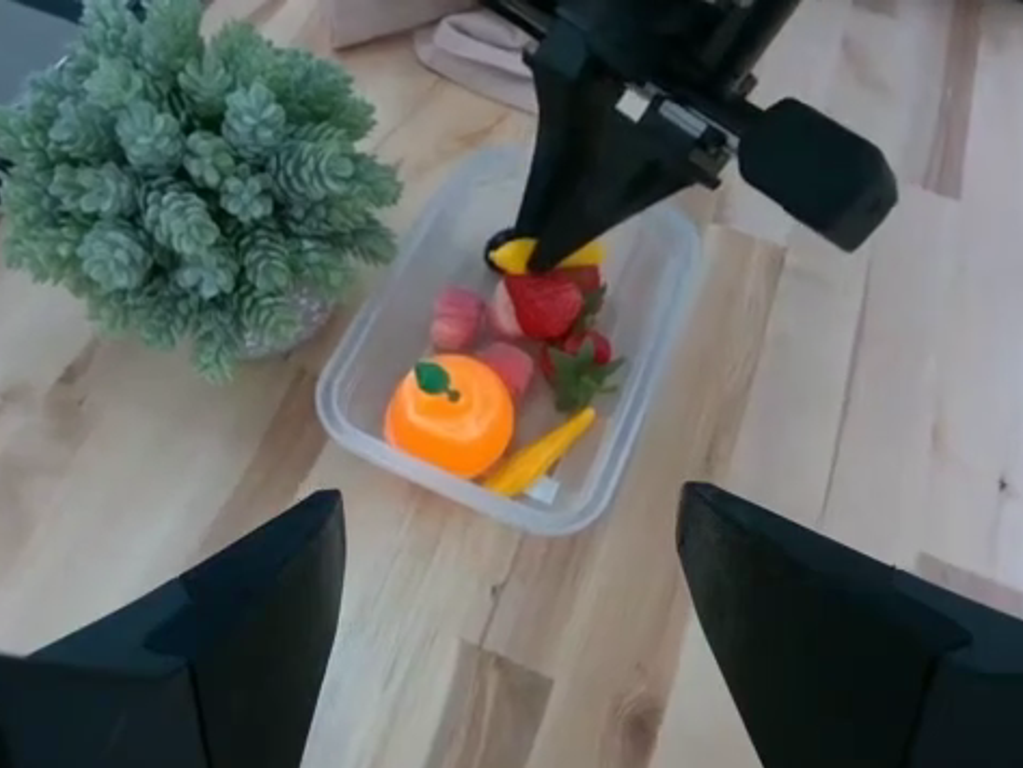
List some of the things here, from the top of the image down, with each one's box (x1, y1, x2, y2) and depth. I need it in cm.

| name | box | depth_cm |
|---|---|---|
| clear plastic container | [317, 147, 704, 535] | 37.5 |
| red strawberry | [488, 283, 524, 339] | 32.7 |
| red strawberry | [429, 287, 486, 352] | 32.7 |
| red strawberry | [540, 332, 624, 412] | 31.4 |
| red strawberry | [477, 341, 535, 403] | 31.5 |
| orange toy fruit | [384, 354, 516, 479] | 27.9 |
| yellow toy banana | [483, 408, 596, 498] | 30.9 |

